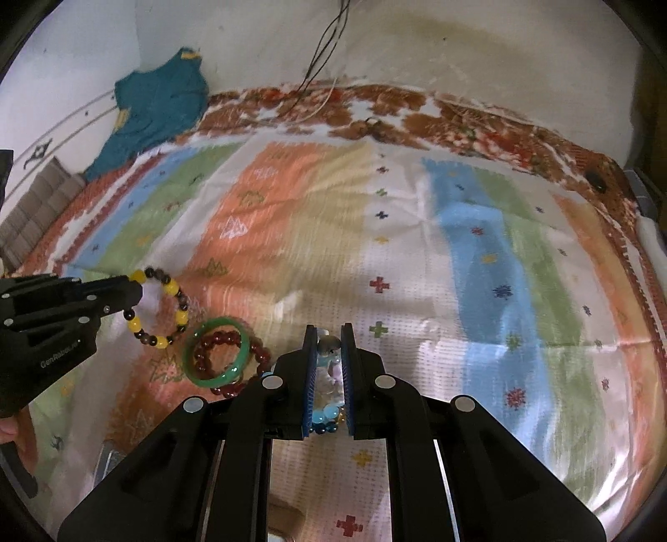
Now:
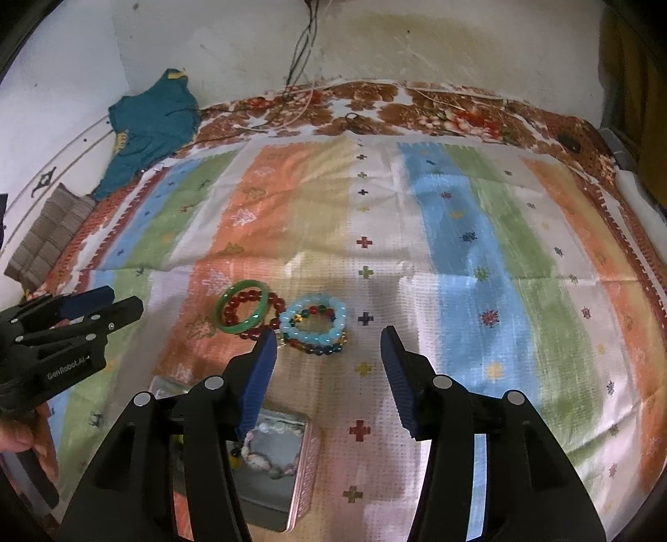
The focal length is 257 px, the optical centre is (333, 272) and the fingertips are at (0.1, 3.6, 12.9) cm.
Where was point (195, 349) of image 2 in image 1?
[158, 395]
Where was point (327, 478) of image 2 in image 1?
out of view
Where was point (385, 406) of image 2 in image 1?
[383, 504]
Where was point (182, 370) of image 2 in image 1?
[143, 417]
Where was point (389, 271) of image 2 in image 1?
[408, 332]
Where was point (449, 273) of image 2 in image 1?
[479, 340]
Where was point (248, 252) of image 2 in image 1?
[232, 277]
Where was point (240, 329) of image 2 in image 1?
[212, 383]
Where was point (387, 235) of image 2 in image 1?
[408, 279]
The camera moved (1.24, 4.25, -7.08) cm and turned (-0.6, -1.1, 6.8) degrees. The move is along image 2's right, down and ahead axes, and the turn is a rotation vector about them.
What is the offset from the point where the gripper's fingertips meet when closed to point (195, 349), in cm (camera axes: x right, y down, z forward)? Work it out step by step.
Match in image 1: (158, 395)
Lens distortion: too large to triangulate
Depth ≈ 25.1 cm
Right of the camera ≈ -15.5 cm
Down from the camera ≈ 8.7 cm
From the fingertips = (right, down, depth) - fingertips = (-15.5, 8.7, 25.1) - (0.1, 3.6, 12.9) = (-15.6, 5.1, 12.2) cm
Between the fingers? no
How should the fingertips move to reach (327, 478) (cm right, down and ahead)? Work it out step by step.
Match in image 1: out of view, so can't triangulate
Depth ≈ 16.0 cm
Right of the camera ≈ -0.5 cm
Down from the camera ≈ 16.9 cm
From the fingertips = (right, down, depth) - fingertips = (-0.5, 16.9, 16.0) - (0.1, 3.6, 12.9) = (-0.6, 13.3, 3.1) cm
Between the fingers? no
